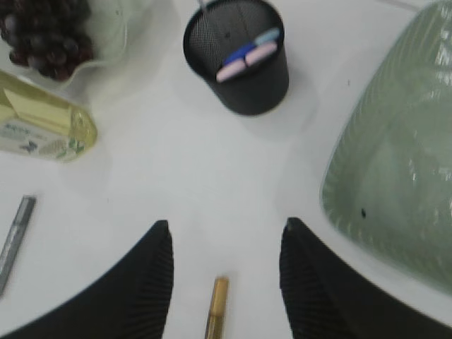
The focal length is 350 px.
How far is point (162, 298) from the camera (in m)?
0.102
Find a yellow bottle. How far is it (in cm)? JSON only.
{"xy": [43, 126], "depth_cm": 32.4}
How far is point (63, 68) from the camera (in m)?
0.365
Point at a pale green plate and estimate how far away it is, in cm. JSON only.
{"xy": [386, 191], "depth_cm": 32.3}
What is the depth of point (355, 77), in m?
0.348
